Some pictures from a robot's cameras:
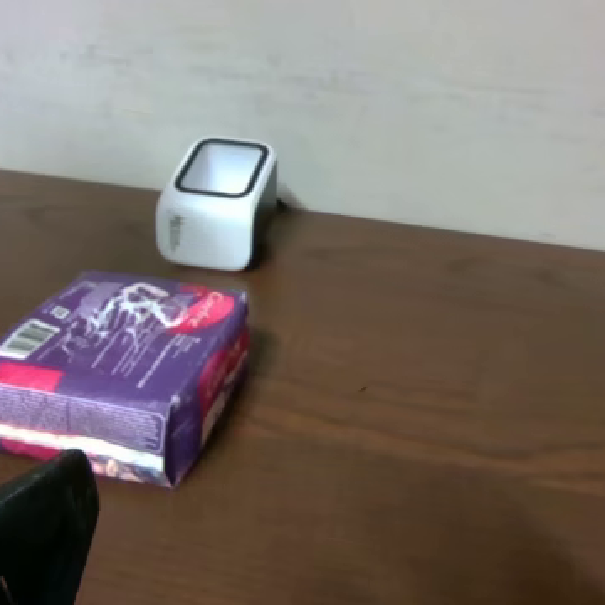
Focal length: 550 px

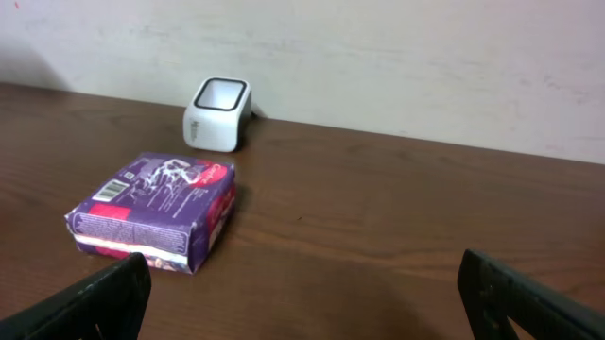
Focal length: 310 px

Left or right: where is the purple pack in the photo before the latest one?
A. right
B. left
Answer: B.
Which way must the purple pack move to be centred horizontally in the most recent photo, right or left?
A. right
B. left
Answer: A.
